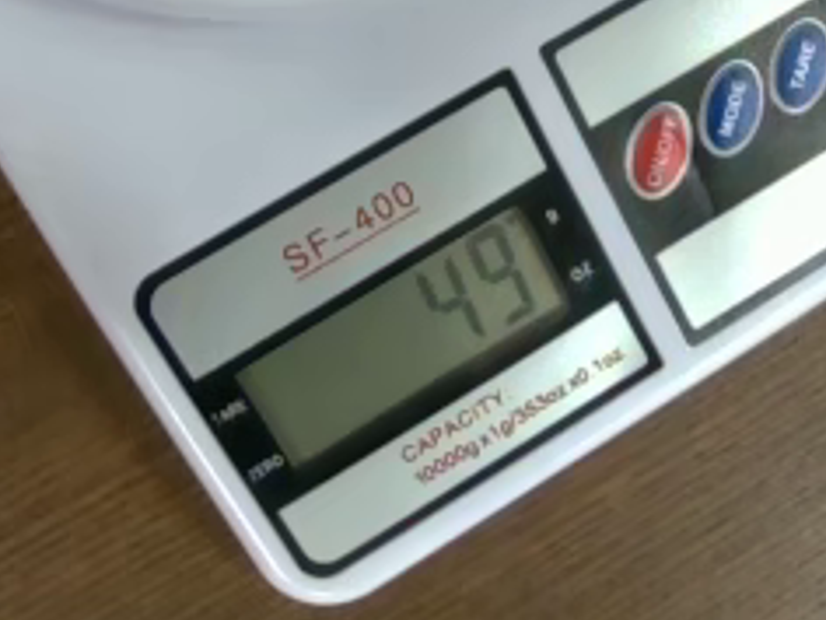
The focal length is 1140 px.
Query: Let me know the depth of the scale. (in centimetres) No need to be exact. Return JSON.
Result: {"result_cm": 18}
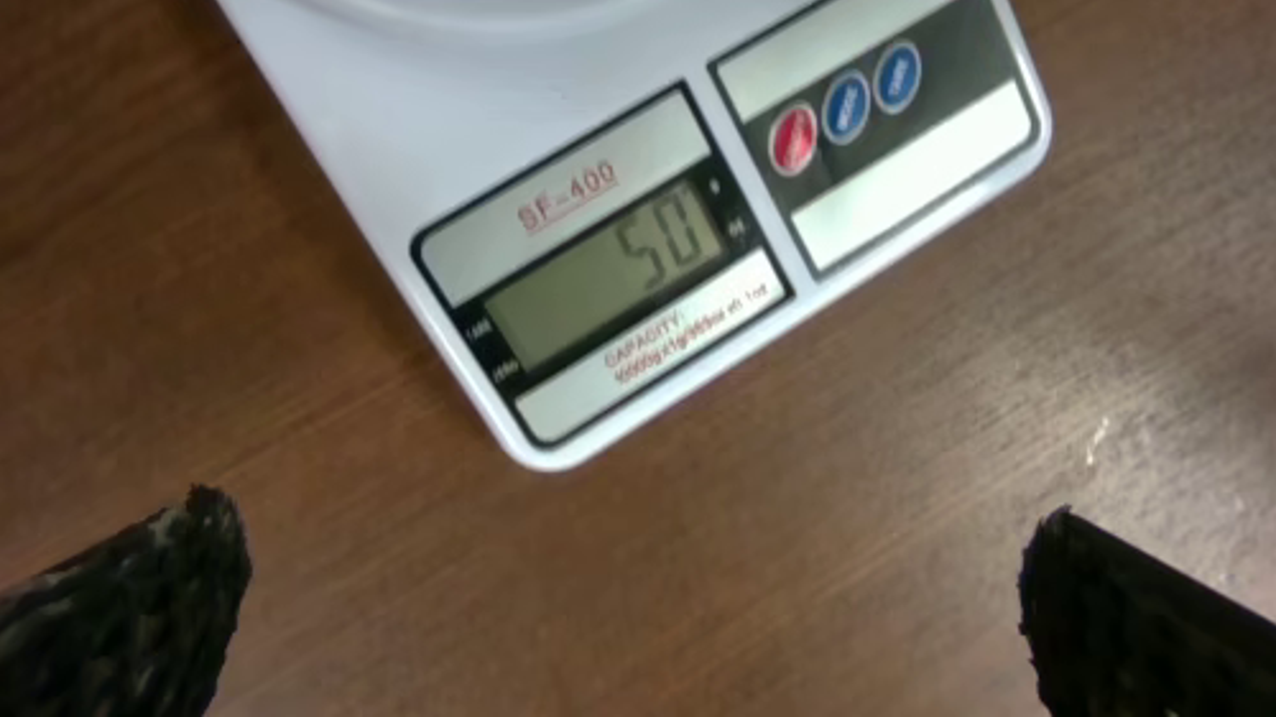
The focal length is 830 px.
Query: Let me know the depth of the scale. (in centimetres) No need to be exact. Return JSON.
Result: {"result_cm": 18}
